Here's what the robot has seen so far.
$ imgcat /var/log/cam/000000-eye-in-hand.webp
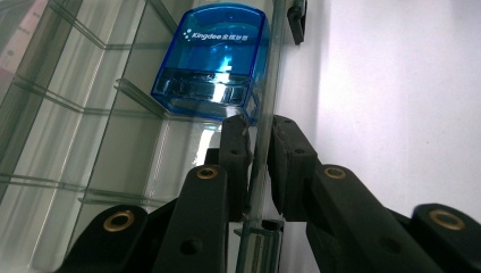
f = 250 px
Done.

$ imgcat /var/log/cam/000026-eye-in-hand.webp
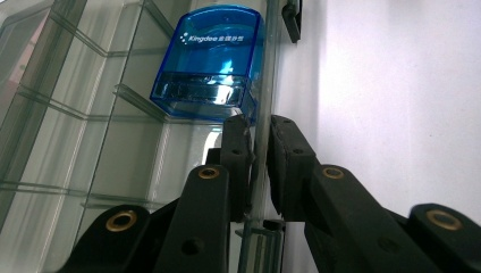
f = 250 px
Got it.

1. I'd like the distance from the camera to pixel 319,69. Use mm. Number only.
128
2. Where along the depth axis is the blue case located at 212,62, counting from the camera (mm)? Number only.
122
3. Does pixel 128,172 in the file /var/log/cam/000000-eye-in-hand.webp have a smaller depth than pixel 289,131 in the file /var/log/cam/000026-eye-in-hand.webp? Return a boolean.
false
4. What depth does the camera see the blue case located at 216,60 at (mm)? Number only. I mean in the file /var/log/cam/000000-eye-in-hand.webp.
121
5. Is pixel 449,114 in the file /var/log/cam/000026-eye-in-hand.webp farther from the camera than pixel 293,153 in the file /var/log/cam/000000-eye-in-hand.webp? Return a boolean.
true
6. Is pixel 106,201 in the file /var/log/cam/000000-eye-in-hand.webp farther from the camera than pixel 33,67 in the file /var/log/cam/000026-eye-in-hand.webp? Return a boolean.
false
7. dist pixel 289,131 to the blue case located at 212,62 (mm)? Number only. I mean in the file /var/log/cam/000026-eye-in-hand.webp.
59
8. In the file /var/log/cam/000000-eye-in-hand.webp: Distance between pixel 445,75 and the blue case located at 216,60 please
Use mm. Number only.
108
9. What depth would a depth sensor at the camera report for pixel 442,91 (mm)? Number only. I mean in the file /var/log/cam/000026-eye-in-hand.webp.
108
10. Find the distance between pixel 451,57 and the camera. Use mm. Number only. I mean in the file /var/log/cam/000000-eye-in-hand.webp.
116
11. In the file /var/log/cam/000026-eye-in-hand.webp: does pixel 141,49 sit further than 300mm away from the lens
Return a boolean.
false
